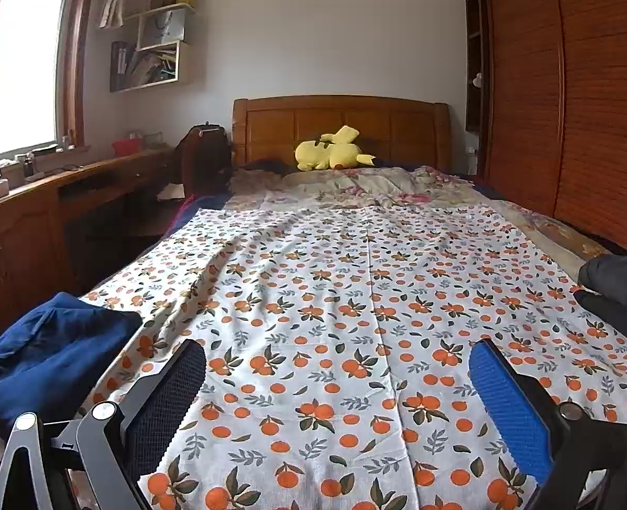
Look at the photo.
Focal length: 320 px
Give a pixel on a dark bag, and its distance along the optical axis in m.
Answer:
(203,154), 1.5 meters
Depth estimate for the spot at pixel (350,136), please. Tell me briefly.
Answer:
Along the camera's viewing axis, the spot at pixel (350,136) is 1.9 meters out.
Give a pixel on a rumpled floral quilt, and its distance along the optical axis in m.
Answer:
(366,185), 1.7 meters
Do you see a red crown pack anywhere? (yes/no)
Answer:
no
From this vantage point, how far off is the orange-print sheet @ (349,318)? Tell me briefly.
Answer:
The orange-print sheet @ (349,318) appears at a camera distance of 0.6 meters.
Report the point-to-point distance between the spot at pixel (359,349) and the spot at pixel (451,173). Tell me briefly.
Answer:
From the spot at pixel (359,349) to the spot at pixel (451,173) it is 2.0 meters.
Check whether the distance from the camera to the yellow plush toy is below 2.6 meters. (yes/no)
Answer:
yes
